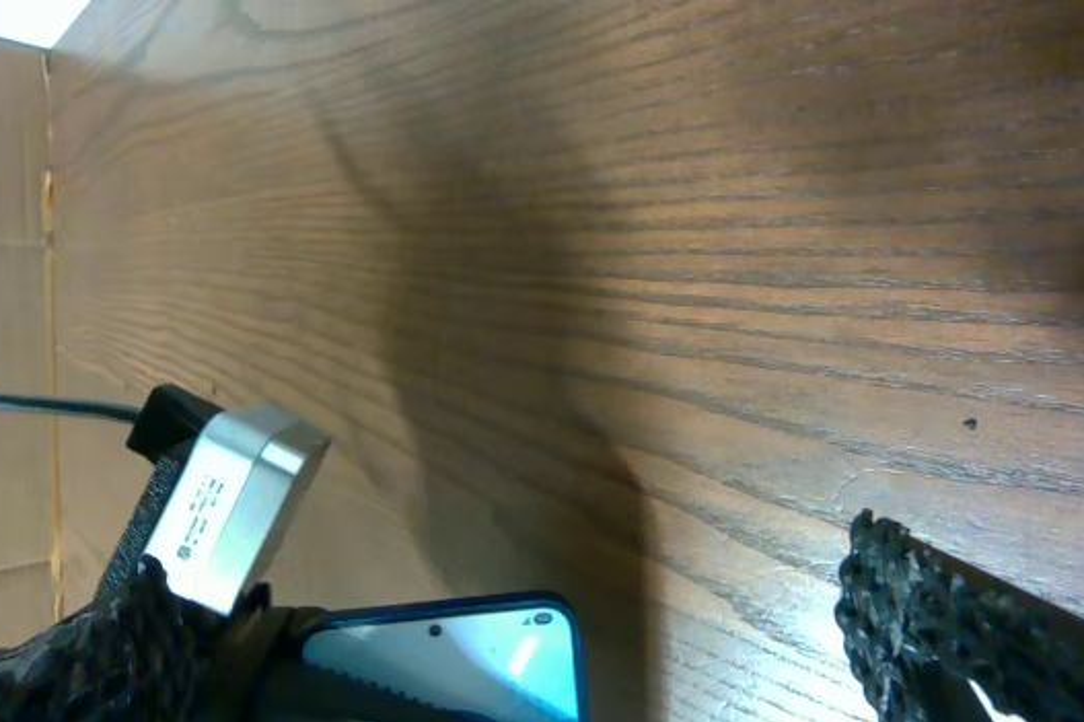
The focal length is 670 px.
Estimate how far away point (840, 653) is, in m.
0.09
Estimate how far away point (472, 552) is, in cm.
24.8
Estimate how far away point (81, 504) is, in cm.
71.5
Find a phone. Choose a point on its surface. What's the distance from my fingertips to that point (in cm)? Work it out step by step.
Where the fingertips would meet: at (488, 612), depth ≈ 9.5 cm
Phone: at (480, 657), depth ≈ 17.5 cm
Forward = object depth - fingertip depth = 17.5 - 9.5 = 8.0 cm
Right of the fingertips ≈ -0.2 cm
Down from the fingertips ≈ 4.2 cm
Total distance = √(forward² + right² + down²) = √(8.0² + (-0.2)² + 4.2²) = 9.0 cm
